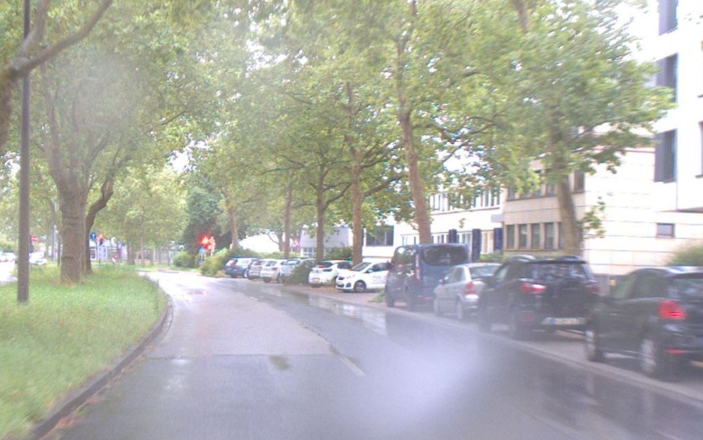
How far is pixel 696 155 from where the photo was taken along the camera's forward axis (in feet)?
148

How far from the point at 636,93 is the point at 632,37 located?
2.94 m

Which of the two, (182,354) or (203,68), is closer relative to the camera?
(182,354)

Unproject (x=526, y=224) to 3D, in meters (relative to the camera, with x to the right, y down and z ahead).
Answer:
(9.98, 0.23, 63.76)

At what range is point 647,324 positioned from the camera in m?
15.3

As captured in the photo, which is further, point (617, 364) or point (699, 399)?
point (617, 364)

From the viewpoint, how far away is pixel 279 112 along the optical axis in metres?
55.6

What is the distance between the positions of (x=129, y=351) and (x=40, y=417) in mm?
7968

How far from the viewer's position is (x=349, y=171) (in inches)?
2460

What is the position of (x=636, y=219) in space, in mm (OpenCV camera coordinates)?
(14813, -10, 58162)

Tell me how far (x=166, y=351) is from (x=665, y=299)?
8.81 meters

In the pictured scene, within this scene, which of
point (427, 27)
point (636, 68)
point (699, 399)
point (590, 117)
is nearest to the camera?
point (699, 399)

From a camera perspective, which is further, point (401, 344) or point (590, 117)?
point (590, 117)

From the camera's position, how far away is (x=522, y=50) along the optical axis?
2844 centimetres

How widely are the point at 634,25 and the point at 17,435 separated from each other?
766 inches

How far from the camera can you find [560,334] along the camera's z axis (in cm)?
2337

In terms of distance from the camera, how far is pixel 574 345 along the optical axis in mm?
20427

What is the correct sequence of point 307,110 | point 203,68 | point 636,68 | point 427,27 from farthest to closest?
point 307,110, point 203,68, point 427,27, point 636,68

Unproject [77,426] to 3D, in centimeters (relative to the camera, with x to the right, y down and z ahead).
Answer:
(-266, 191, 1061)

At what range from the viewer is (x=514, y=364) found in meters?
22.1

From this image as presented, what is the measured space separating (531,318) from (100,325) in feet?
27.4

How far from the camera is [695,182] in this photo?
45.1m

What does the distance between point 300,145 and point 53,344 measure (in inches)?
1765
